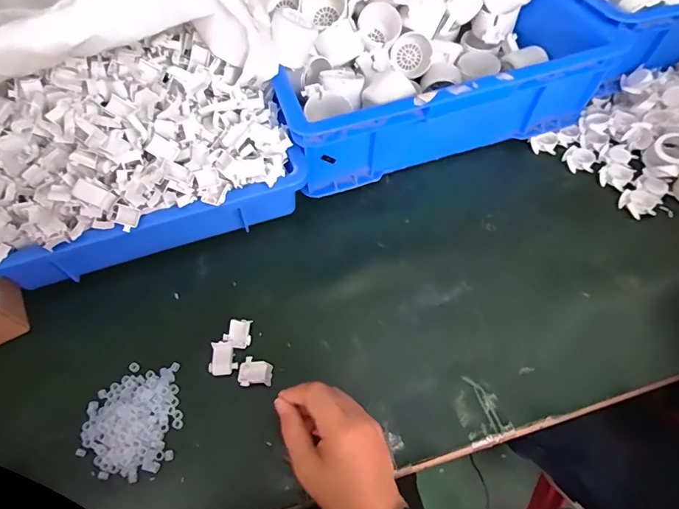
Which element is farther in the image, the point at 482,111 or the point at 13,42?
the point at 482,111

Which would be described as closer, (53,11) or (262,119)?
(53,11)

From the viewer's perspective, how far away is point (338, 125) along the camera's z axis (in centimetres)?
47.3

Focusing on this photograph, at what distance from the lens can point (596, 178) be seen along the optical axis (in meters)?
0.585

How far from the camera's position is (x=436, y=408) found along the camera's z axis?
429mm

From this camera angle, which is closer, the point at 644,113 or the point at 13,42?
the point at 13,42

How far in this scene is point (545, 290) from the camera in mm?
501

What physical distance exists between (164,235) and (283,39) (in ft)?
0.904

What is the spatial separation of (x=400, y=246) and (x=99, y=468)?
393 mm

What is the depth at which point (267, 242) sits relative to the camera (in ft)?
1.713

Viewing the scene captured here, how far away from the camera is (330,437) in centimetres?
34.8

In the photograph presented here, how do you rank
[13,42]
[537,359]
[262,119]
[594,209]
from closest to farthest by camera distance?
[13,42]
[537,359]
[262,119]
[594,209]

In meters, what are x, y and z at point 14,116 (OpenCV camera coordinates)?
(-0.331, -0.140, 0.409)

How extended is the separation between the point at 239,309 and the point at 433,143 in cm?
32.7

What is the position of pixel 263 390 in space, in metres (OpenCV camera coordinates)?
(-0.078, 0.138, 0.429)

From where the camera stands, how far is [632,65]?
63.0cm

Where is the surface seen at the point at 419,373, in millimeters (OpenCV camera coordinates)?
(79, 122, 447)

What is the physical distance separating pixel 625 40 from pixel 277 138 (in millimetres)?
425

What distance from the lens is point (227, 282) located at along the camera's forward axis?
1.604ft

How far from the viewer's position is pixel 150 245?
482 mm

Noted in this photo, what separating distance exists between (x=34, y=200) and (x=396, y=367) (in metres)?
0.401

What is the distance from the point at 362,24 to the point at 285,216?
0.286 meters

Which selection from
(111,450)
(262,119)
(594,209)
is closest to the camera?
(111,450)
